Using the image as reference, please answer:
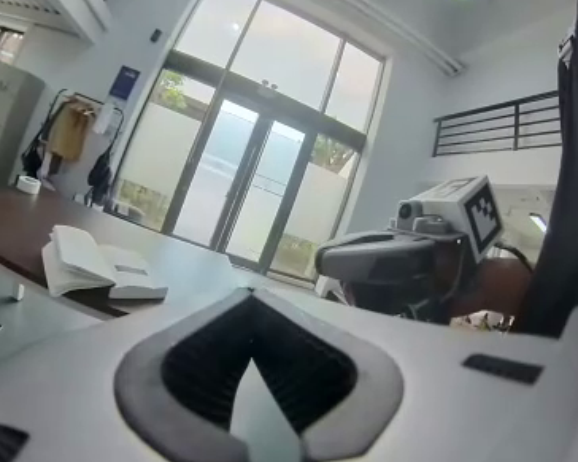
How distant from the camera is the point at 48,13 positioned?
57.69 inches

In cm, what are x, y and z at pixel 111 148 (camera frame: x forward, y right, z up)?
(228.6, -213.4, 91.6)

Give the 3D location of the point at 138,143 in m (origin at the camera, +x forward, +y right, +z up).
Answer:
(2.849, -2.149, 1.185)

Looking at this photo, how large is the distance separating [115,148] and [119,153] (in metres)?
0.190

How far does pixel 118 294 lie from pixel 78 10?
3457 mm

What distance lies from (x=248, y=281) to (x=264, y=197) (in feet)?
4.103

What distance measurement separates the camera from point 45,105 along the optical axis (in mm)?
1969

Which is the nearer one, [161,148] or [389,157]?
[161,148]

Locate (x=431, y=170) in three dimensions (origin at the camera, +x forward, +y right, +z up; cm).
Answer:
(401.1, 257.4, 96.2)

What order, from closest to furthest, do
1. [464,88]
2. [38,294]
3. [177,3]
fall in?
[38,294] < [177,3] < [464,88]

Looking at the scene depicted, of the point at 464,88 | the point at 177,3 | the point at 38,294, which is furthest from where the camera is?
the point at 464,88

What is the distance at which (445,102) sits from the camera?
12.967 feet

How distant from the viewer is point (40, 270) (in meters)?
0.439

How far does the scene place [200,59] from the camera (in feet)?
9.147

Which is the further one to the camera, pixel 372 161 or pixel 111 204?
pixel 372 161

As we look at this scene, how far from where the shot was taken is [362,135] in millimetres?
3886

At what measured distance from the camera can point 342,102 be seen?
3.728m

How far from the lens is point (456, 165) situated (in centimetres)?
362.5

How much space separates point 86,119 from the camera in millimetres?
2160

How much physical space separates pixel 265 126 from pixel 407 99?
2.678 m

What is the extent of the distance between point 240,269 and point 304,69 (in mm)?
3423

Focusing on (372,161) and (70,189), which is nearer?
(70,189)

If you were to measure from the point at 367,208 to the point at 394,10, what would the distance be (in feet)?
11.614
